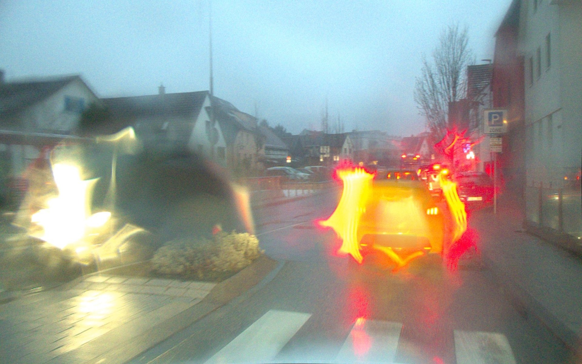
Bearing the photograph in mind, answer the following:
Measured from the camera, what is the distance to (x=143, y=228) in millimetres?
9135

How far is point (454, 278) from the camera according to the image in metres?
7.62

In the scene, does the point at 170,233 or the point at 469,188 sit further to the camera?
the point at 469,188

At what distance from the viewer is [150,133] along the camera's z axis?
49238mm

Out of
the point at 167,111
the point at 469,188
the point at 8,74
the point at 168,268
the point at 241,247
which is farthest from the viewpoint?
the point at 167,111

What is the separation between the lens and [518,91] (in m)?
25.8

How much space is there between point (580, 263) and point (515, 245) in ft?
7.09

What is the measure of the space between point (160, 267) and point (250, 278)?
138 cm

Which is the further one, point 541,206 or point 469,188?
point 469,188

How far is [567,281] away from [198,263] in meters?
5.43

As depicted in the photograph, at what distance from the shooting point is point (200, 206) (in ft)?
27.1

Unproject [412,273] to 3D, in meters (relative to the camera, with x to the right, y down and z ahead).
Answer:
(1.90, 1.46, 7.95)

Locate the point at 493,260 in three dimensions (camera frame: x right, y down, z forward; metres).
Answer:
(3.61, 1.42, 8.96)

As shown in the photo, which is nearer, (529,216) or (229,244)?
(229,244)

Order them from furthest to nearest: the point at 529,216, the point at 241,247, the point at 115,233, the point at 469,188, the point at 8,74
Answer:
1. the point at 8,74
2. the point at 469,188
3. the point at 529,216
4. the point at 115,233
5. the point at 241,247

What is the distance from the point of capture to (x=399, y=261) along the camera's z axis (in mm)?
8194

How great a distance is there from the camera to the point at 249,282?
22.3 ft

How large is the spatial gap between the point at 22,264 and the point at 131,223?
72.6 inches

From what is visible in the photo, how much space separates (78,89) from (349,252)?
31953mm

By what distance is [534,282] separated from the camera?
7.05m

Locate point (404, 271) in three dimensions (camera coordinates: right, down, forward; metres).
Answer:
(1.80, 1.45, 8.08)

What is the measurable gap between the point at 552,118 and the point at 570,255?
1179 cm

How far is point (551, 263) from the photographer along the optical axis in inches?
326
